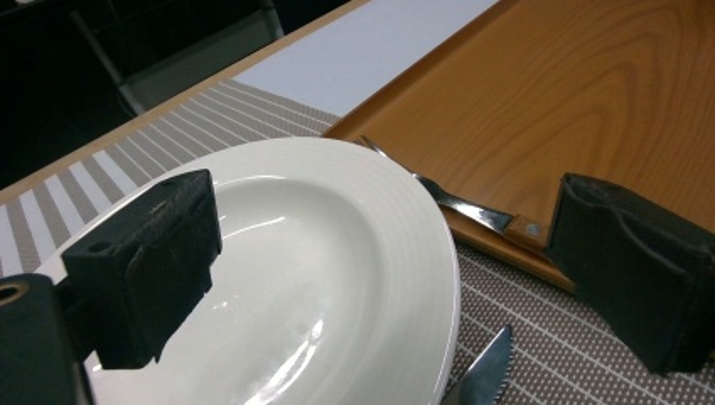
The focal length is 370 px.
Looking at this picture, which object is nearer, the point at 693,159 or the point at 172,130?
the point at 693,159

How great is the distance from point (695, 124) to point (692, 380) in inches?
5.94

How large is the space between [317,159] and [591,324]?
0.494ft

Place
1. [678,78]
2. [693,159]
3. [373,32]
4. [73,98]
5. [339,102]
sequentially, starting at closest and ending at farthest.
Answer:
[693,159], [678,78], [339,102], [373,32], [73,98]

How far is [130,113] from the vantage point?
1.546 m

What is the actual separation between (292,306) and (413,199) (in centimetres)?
7.6

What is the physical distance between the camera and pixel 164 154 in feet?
1.073

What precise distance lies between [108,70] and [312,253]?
1.630m

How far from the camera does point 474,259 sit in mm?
177

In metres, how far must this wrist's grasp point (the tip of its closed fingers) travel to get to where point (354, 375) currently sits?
0.062

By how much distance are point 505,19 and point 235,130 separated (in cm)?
28.4

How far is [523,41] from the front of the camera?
1.049 feet

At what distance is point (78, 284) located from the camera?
0.062 meters

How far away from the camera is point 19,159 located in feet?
4.418

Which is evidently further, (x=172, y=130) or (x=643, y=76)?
(x=172, y=130)

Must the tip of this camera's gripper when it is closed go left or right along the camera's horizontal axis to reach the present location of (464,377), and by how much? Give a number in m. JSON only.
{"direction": "right", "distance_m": 0.031}

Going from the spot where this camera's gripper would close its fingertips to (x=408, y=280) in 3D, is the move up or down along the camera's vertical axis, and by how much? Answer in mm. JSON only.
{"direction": "down", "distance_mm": 28}

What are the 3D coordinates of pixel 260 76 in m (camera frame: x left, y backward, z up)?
(0.109, -0.411, 0.142)

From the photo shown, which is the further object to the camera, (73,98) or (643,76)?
(73,98)

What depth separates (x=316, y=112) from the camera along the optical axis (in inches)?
12.64

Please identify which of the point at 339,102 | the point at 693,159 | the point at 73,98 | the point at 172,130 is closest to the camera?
the point at 693,159

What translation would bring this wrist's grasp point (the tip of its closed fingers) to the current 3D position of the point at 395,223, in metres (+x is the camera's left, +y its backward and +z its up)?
(-0.007, -0.052, -0.007)

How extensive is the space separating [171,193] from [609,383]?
15.2 cm

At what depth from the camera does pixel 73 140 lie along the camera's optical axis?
143.9 centimetres

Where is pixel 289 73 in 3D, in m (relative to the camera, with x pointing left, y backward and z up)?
(0.075, -0.401, 0.142)

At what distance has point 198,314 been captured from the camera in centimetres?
18.2

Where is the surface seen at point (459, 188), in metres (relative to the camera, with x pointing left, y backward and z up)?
(-0.057, -0.206, 0.008)
